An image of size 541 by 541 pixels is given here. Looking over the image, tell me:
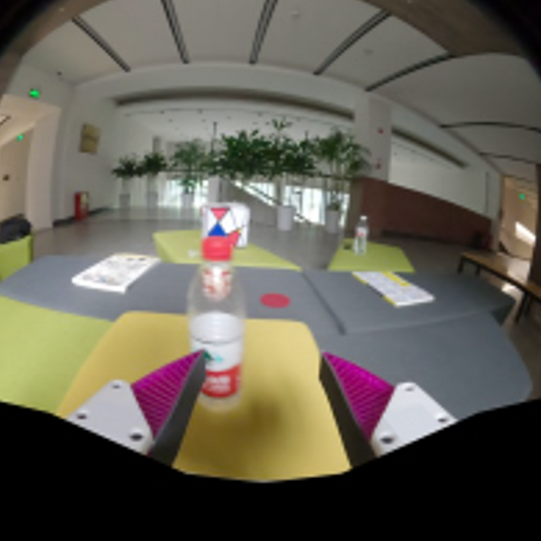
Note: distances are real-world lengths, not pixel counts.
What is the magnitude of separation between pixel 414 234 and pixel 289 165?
142.43 inches

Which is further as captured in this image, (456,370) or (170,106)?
(170,106)

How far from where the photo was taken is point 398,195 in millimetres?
4723

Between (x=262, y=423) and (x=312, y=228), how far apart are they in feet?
15.277

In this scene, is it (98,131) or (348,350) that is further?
(98,131)

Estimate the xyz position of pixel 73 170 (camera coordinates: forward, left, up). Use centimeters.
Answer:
(343.5, 412.7, 206.2)

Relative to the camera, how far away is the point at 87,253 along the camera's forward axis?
2.064 m

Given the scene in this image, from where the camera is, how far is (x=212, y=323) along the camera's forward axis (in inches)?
9.16

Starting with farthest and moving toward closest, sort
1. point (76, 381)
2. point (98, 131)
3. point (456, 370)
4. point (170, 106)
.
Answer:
1. point (170, 106)
2. point (98, 131)
3. point (456, 370)
4. point (76, 381)

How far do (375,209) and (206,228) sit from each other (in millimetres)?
4305

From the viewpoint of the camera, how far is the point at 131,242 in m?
2.610

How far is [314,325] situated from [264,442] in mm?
391

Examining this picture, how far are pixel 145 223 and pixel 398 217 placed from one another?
17.267 feet

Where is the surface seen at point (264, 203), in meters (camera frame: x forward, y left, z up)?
(5.438, 0.123, 1.529)

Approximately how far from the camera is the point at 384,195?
4.439m

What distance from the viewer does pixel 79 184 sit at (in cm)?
377.5

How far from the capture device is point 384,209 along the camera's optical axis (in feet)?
14.923

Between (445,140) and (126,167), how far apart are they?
28.823 feet

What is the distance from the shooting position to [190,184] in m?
5.963

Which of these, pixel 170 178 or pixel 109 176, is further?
pixel 170 178

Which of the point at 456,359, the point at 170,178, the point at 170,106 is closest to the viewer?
the point at 456,359

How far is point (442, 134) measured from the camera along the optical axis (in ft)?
14.368

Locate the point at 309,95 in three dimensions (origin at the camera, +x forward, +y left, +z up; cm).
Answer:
(435.2, -90.6, 390.6)
